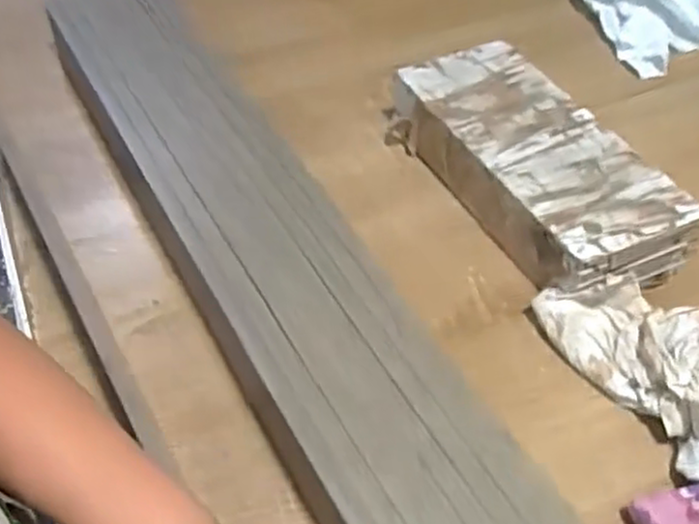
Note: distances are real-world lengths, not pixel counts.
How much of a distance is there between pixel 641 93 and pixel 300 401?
1.920 ft

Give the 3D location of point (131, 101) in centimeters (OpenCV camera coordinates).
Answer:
(-21.5, -15.3, 71.7)

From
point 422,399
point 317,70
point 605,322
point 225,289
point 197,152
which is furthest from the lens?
point 317,70

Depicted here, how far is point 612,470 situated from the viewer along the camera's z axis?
1.650 feet

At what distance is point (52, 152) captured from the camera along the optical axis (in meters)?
0.738

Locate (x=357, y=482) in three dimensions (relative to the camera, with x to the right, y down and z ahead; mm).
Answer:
(5, 132, 411)

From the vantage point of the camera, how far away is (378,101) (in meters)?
0.822

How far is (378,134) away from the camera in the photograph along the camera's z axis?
777 millimetres

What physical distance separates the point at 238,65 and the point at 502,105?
32.3 centimetres

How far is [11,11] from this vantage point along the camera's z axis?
0.943 m

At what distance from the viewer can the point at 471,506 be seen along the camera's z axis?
41.2 centimetres

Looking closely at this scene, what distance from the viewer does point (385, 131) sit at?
30.74 inches

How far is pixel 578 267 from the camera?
574mm

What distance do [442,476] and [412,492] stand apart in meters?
0.022

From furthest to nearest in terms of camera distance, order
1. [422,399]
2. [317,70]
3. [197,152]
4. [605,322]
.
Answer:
[317,70] > [197,152] > [605,322] > [422,399]

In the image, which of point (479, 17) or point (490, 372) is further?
point (479, 17)

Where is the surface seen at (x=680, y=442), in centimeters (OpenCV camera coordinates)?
(23.7, 13.1, 50.6)

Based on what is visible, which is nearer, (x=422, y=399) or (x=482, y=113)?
(x=422, y=399)

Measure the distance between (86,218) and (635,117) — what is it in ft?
1.900

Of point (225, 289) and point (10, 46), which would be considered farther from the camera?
point (10, 46)

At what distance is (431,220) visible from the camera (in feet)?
2.222

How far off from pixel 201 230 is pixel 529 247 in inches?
10.91

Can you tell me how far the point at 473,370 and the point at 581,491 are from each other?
12.5cm
